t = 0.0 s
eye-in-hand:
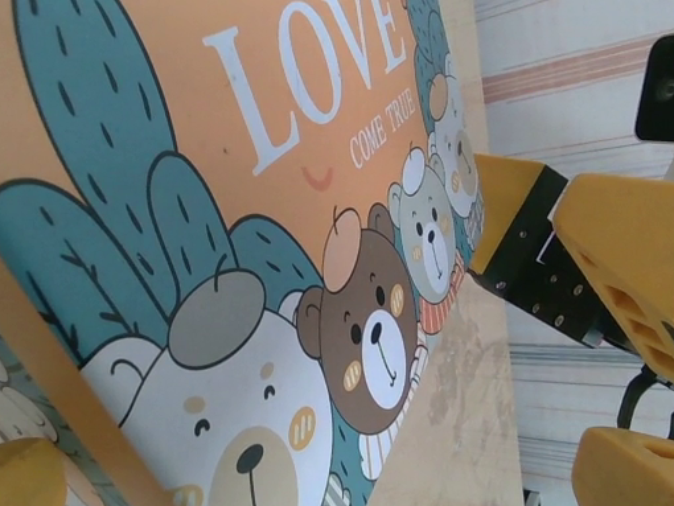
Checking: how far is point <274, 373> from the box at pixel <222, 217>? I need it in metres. about 0.029m
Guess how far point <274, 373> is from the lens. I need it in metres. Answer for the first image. about 0.090m
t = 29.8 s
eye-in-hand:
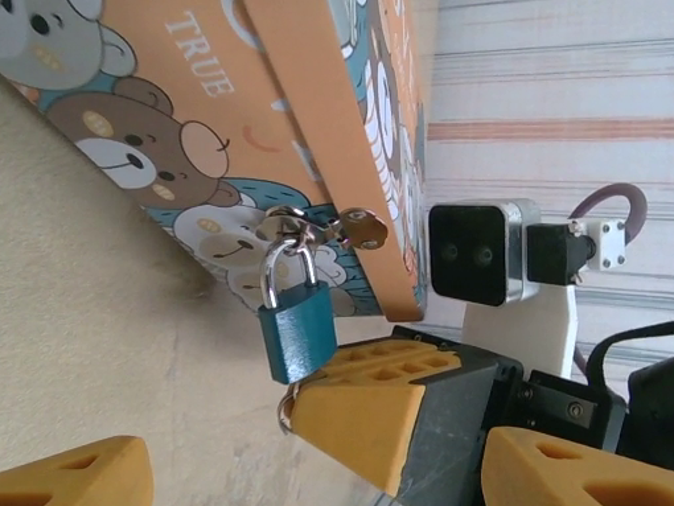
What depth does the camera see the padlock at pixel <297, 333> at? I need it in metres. about 0.151m
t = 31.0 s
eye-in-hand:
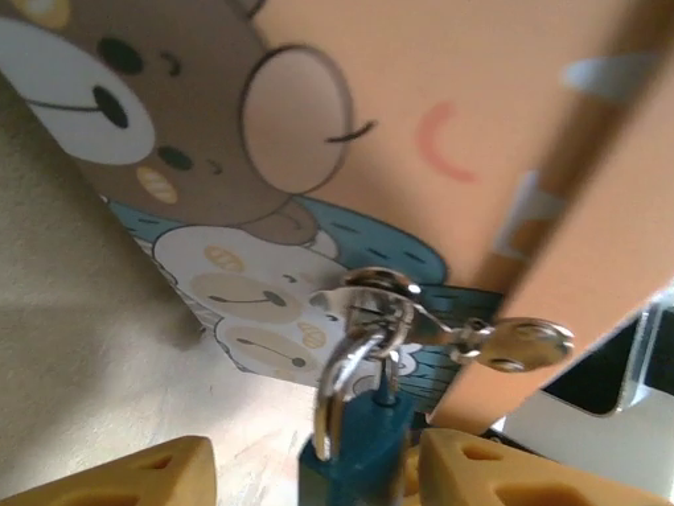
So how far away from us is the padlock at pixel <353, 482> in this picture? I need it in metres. about 0.077m
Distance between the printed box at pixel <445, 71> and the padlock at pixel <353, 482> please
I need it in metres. about 0.060m
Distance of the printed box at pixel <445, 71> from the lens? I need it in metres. about 0.043m
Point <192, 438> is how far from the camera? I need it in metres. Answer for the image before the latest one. about 0.214m
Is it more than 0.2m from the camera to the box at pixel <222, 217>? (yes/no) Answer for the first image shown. no
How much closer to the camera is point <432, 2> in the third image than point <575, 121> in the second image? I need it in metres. 0.689m
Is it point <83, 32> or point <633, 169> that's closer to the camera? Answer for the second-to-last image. point <83, 32>
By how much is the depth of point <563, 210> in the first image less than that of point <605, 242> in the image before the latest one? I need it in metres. 0.075m
